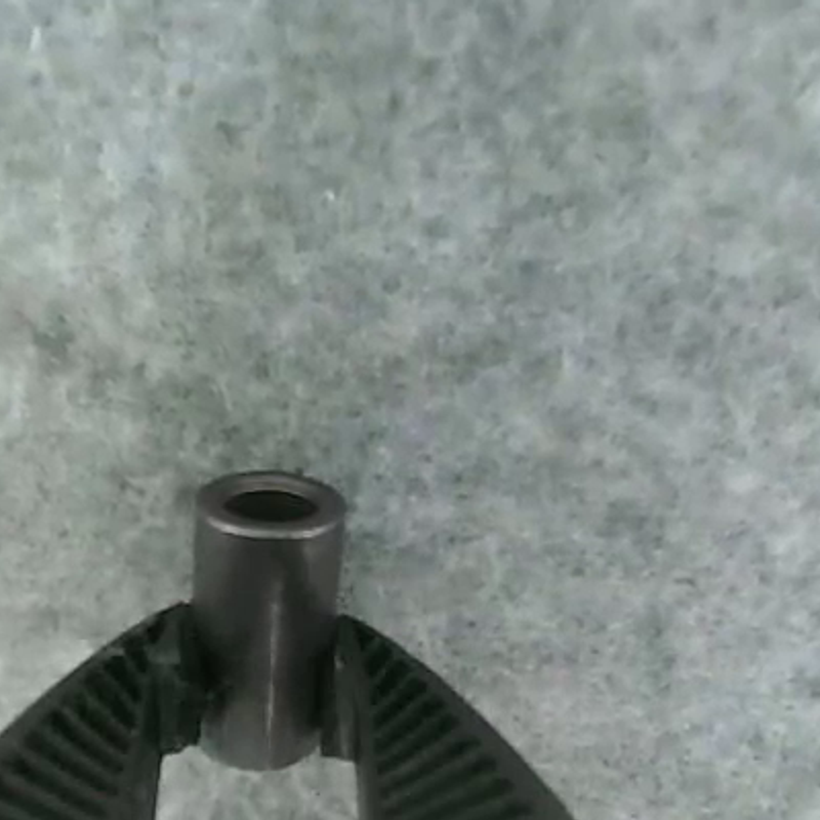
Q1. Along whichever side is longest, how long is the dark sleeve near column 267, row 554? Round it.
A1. 4 centimetres

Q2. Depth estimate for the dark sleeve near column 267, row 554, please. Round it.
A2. 11 centimetres

